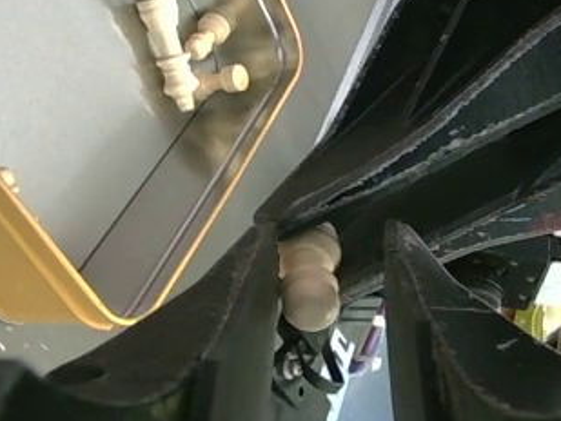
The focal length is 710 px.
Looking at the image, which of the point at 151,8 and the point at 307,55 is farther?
the point at 307,55

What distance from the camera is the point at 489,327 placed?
0.295ft

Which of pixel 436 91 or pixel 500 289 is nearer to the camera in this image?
pixel 436 91

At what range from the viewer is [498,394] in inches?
1.61

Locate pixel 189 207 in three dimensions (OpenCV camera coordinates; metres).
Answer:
(-0.037, -0.002, 0.296)

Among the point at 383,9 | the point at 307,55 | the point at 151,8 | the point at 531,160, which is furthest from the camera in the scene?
the point at 383,9

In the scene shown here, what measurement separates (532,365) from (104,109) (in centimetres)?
26.4

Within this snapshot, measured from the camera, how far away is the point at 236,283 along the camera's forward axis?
109 millimetres

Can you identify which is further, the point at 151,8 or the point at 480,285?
the point at 480,285

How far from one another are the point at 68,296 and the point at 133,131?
112 millimetres

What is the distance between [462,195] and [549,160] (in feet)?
0.067

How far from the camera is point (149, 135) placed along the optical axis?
1.096 ft

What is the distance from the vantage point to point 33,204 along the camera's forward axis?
0.910 ft

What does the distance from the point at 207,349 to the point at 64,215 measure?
22.0 cm

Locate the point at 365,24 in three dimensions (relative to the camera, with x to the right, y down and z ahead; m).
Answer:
(0.069, -0.151, 0.562)

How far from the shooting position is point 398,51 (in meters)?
0.177

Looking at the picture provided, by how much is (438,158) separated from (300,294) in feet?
0.130

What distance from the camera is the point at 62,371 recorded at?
3.05 inches

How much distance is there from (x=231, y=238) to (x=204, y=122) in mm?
70

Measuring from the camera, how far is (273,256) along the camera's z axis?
131 millimetres

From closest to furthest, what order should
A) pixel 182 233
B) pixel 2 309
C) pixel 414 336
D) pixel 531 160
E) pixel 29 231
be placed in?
pixel 414 336 < pixel 531 160 < pixel 29 231 < pixel 2 309 < pixel 182 233

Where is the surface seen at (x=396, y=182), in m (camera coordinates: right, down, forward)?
(0.025, -0.006, 0.149)

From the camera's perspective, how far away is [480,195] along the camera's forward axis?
15.4 cm
